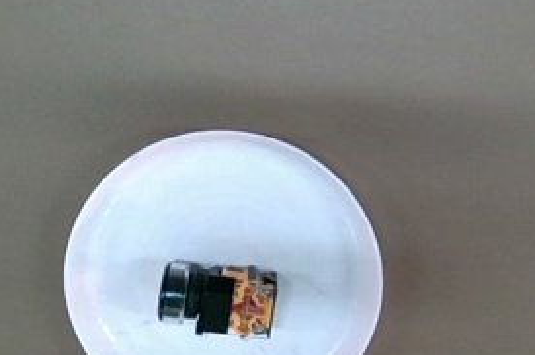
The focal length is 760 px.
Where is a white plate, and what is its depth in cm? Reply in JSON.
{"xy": [207, 197], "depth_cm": 44.1}
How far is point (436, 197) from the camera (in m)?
0.448
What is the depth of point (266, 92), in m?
0.432
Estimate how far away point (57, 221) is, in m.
0.447
